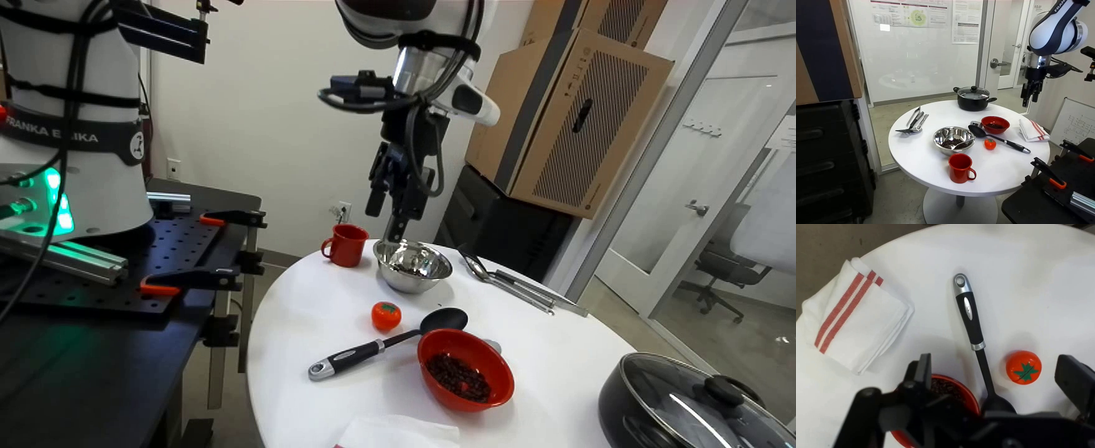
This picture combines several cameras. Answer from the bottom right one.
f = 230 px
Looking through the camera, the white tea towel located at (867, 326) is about 370 millimetres away.
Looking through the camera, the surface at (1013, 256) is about 373 millimetres away.
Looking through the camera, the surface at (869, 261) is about 390 millimetres away.
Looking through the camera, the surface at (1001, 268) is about 379 millimetres away.
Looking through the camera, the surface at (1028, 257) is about 372 millimetres away.
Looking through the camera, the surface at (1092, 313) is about 387 millimetres away.
